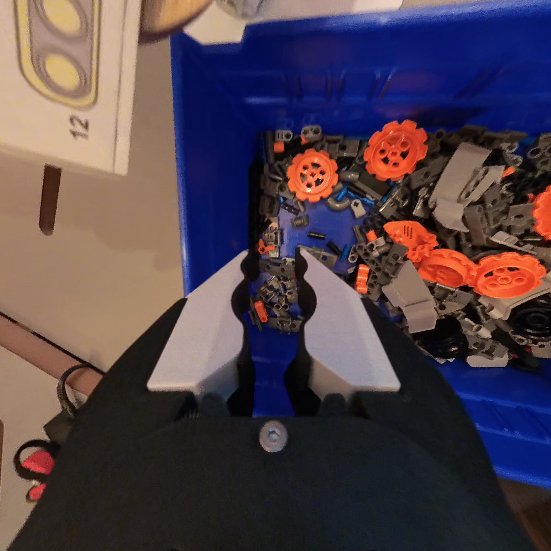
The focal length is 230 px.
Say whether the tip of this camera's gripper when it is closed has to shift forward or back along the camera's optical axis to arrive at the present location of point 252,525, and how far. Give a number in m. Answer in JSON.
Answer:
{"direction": "back", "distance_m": 0.113}

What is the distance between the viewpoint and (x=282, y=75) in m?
0.12

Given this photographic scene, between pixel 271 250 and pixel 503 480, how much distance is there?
326mm

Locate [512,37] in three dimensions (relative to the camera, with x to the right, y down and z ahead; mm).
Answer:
(91, -92, 89)

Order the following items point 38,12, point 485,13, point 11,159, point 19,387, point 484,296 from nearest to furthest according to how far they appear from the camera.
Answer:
point 38,12, point 485,13, point 484,296, point 11,159, point 19,387

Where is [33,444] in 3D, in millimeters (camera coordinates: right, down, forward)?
(-296, 207, 282)

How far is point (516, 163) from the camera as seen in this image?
16.8cm

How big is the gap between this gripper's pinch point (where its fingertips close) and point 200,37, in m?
0.19

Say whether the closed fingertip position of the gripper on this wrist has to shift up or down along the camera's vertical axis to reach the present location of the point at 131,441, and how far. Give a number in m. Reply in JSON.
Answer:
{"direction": "down", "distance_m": 0.053}

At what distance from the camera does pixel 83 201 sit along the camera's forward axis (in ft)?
0.83

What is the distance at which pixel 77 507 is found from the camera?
0.04 meters

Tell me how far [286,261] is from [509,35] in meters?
0.17

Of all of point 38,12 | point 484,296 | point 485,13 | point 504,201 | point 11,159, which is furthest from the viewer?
point 11,159

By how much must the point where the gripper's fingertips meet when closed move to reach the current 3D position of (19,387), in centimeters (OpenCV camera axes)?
(-34.8, 16.8, 16.3)

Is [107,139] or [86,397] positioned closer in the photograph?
[107,139]

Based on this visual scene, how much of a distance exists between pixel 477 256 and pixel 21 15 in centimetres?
23.3

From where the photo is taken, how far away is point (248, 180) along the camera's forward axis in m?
0.19

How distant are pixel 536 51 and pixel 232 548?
18.6cm

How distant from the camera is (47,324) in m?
0.32

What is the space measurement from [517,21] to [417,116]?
2.60 inches

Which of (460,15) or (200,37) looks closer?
(460,15)

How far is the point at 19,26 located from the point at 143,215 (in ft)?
0.75

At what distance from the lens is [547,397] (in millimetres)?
178

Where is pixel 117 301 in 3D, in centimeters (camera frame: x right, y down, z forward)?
(-19.3, 3.1, 28.2)

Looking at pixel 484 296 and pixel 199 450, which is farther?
pixel 484 296

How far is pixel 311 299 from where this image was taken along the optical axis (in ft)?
0.32

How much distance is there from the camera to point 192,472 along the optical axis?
0.04 m
